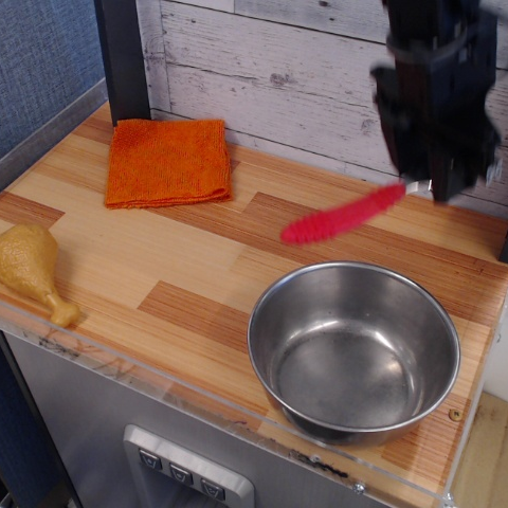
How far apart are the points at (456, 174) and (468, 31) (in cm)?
8.0
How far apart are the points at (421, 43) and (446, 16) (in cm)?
1.9
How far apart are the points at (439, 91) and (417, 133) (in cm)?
4.8
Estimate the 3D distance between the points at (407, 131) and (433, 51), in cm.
8.3
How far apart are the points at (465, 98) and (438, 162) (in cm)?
3.7
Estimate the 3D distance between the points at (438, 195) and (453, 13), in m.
0.113
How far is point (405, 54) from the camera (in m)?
0.327
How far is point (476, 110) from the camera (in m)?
0.352
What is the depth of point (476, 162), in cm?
35.3
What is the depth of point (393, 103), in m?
0.395
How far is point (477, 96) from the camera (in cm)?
35.9
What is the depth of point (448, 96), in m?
0.351
